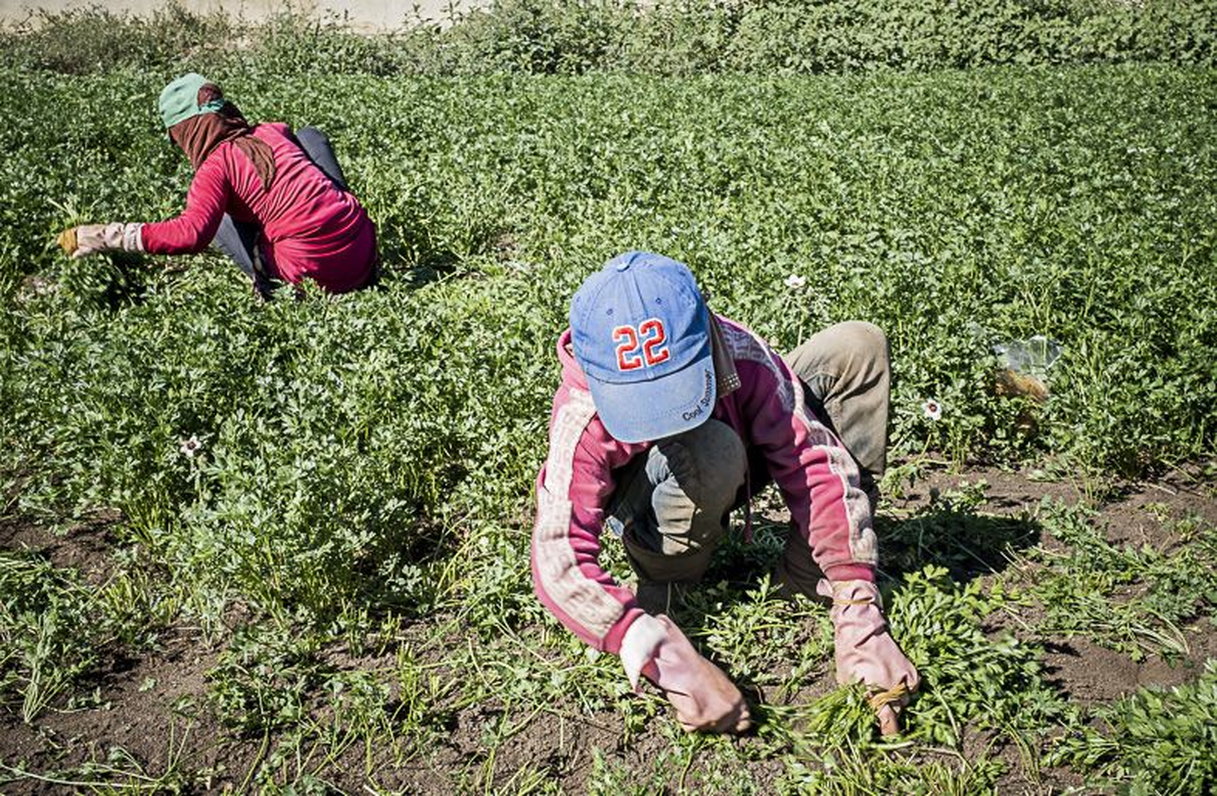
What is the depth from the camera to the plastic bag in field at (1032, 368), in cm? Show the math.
Edges: (993, 349), (1063, 349)
Real size across the view ≈ 27.3 cm
Size in the image = 1063 − 993 = 70 px
Focal length ≈ 1070 px
Distance from the camera = focal length × real size ÷ size in the image = 1070 × 27.3 ÷ 70 = 417.3 cm
